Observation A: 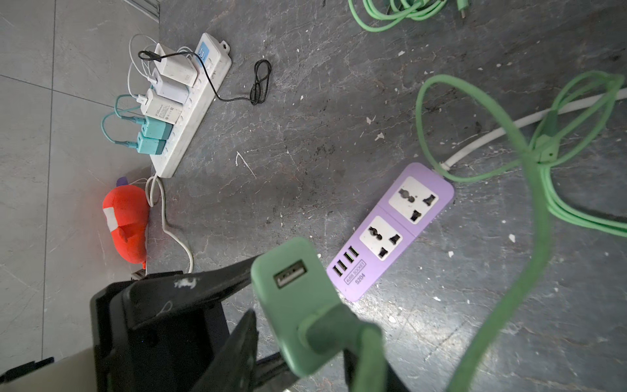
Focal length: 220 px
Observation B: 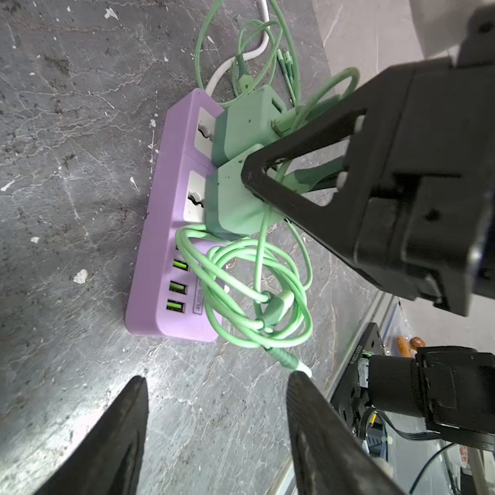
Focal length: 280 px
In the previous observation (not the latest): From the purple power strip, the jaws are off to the left as seen in the photo.
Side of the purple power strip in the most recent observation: left.
